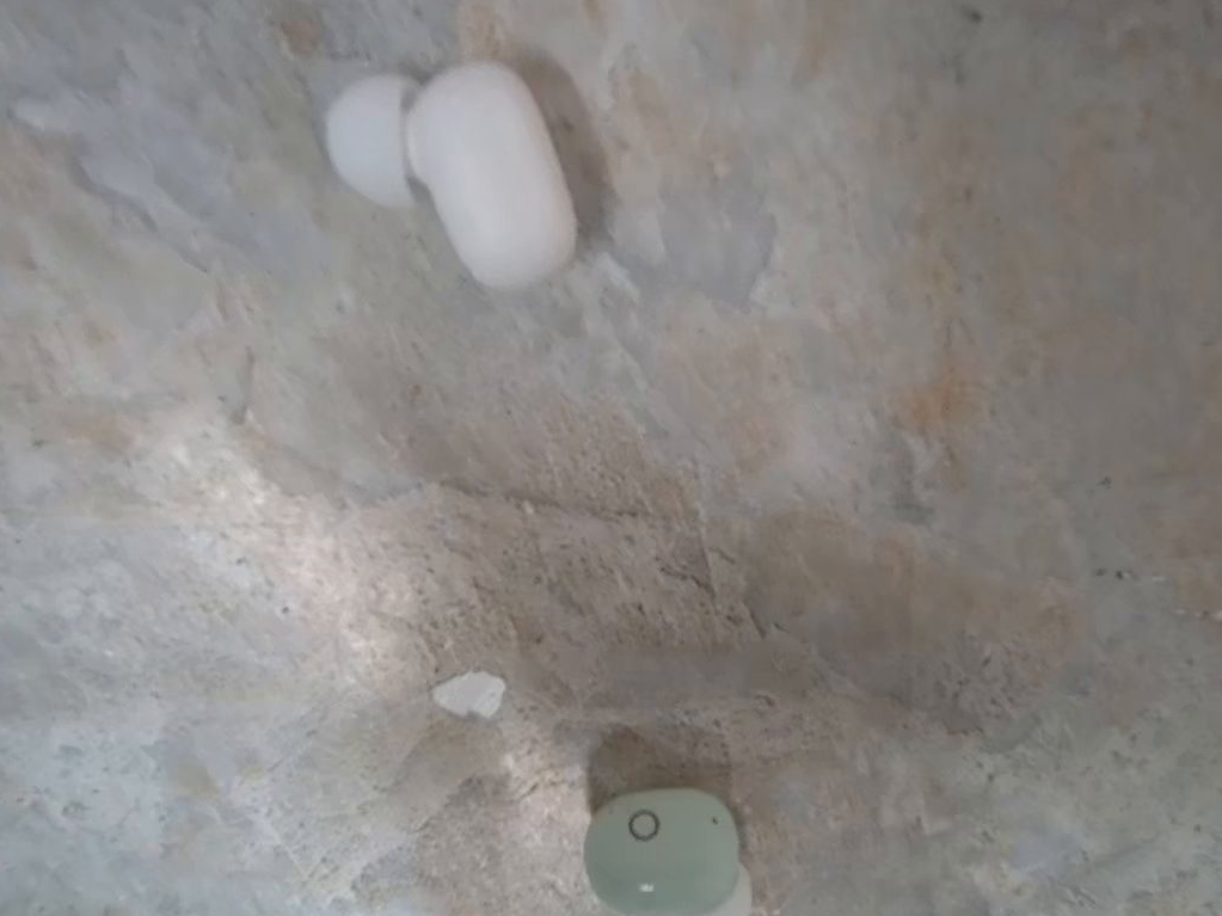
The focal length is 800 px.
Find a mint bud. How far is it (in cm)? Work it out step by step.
Location: (661, 856)
Endpoints: (591, 827), (746, 881)
Apparent size = sqrt((746 - 591)^2 + (881 - 827)^2) = 164 px
True size ≈ 2.4 cm
Depth = focal length * true size / apparent size = 800 * 2.4 / 164 = 11.7 cm
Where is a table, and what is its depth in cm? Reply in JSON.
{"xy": [1197, 395], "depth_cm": 11.4}
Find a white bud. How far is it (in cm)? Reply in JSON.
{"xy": [484, 168], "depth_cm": 8.7}
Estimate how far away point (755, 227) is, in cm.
10.1
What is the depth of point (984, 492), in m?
0.114
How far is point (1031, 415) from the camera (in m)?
0.112
